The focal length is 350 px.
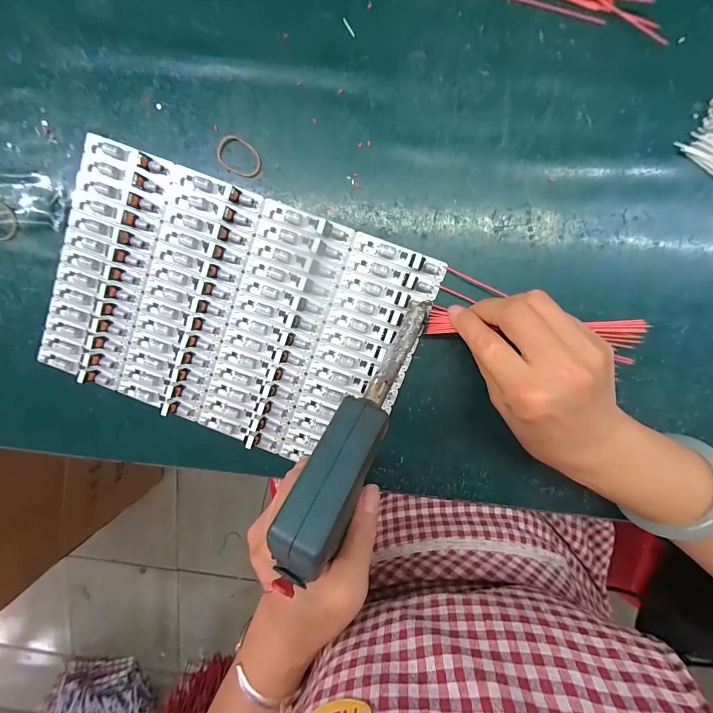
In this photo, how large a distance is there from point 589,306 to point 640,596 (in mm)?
508

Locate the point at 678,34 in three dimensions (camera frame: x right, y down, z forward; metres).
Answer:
(0.217, -0.217, 0.229)

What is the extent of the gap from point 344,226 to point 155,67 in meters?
0.183

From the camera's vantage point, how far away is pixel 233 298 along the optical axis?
278mm

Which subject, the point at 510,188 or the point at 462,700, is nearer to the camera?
the point at 462,700

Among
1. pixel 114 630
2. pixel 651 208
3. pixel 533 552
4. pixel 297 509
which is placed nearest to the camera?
pixel 297 509

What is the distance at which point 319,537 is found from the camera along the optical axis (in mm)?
154

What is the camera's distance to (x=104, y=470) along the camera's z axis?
0.889 metres

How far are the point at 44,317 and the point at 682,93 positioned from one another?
0.514 m

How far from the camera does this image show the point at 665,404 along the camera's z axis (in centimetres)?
26.3

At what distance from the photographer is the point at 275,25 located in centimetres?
24.2

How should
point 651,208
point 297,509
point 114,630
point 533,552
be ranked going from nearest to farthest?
point 297,509
point 651,208
point 533,552
point 114,630

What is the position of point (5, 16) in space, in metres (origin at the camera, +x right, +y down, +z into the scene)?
(-0.266, -0.258, 0.256)

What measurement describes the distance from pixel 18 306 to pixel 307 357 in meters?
0.249

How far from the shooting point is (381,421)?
184 mm

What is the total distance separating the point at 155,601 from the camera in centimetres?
123.8

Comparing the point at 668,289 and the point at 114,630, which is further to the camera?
the point at 114,630

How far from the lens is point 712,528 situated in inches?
8.28

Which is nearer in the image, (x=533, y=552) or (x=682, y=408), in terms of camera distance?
(x=682, y=408)

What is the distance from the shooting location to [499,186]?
0.827ft

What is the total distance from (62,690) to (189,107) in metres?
1.787

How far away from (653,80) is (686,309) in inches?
6.33

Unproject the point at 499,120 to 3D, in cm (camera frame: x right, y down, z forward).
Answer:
(10.3, -17.0, 24.5)
